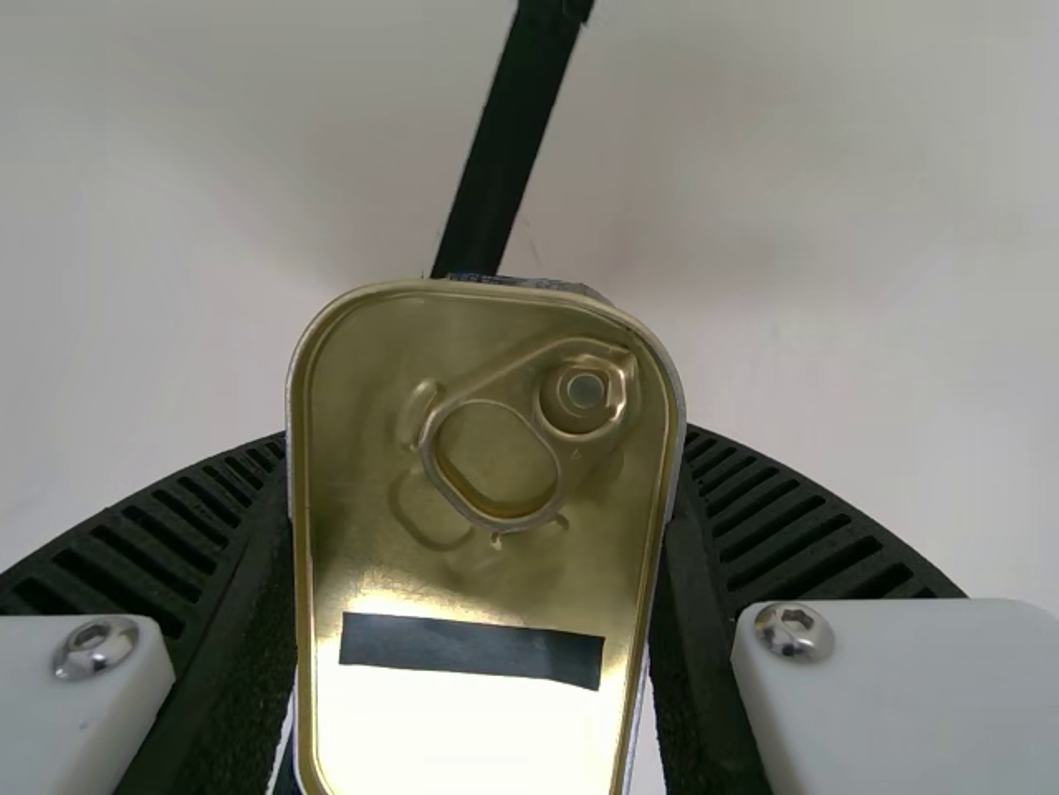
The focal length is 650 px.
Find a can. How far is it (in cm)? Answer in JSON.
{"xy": [487, 431], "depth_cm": 9.2}
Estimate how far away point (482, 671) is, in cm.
9.8
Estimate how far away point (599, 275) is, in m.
0.189
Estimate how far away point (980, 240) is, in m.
0.185
